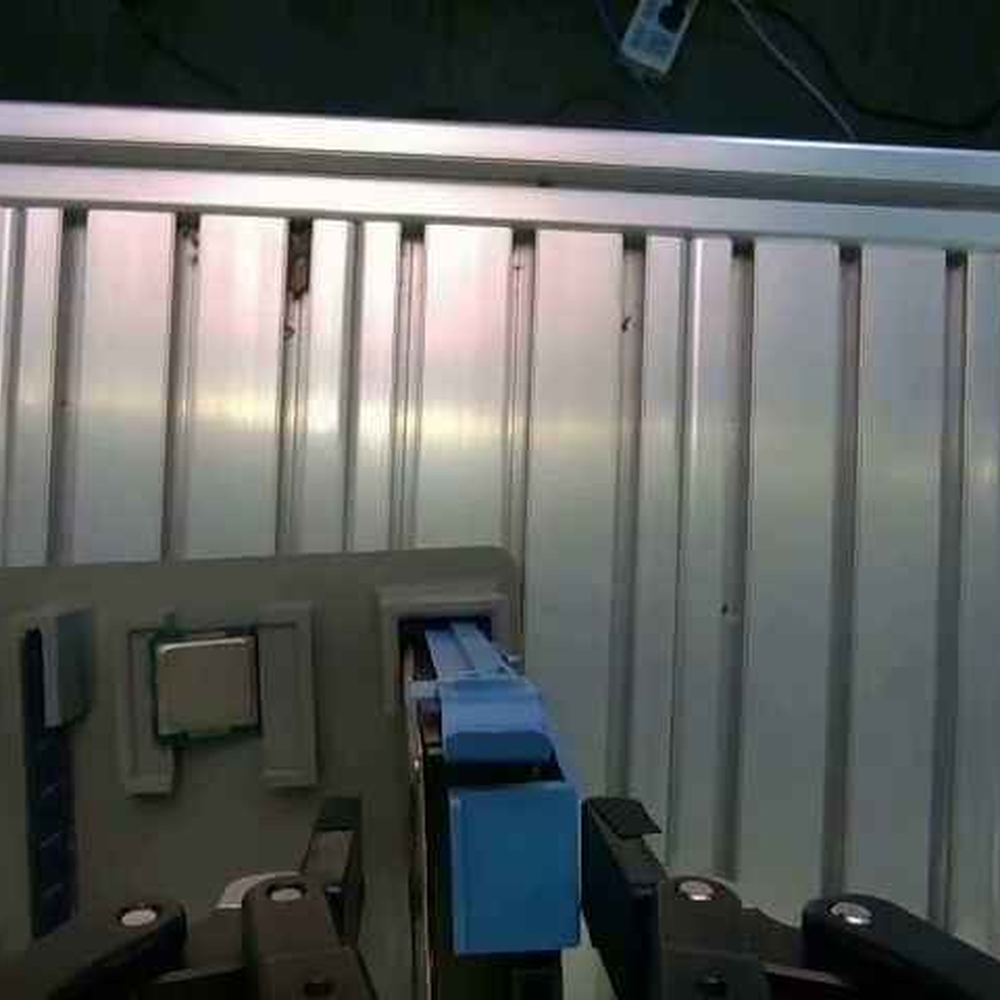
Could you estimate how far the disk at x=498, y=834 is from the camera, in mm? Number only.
131

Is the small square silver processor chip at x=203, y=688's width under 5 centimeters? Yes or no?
Yes

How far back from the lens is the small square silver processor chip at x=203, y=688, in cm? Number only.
27.1

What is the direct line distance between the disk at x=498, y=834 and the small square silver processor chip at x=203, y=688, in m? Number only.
0.164

